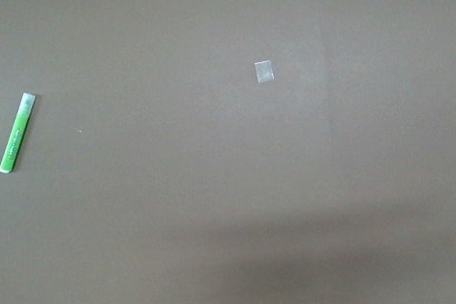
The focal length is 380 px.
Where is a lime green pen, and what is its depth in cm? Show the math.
Location: (27, 102)
Edge pixels: (4, 173), (30, 93)
Size in the image = √((30 - 4)² + (173 - 93)²) = 84 px
Actual size ≈ 13.1 cm
Distance from the camera = focal length · actual size / size in the image = 380 · 13.1 / 84 = 59.3 cm
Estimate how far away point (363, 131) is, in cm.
54.8
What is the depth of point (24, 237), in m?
0.598
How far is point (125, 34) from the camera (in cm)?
54.9
